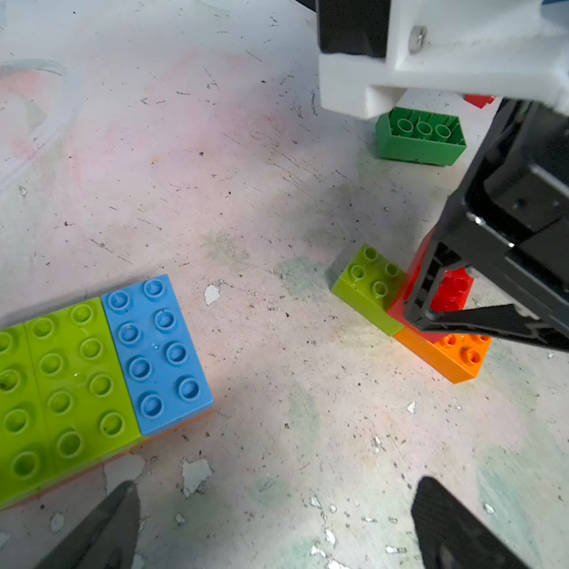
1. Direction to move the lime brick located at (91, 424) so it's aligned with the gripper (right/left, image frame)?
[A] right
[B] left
A
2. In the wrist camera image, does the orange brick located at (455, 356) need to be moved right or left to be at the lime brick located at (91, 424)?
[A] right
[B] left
B
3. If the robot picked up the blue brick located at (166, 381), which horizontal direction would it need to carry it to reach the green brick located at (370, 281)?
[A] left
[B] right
B
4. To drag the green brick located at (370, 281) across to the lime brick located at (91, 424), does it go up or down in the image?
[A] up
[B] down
B
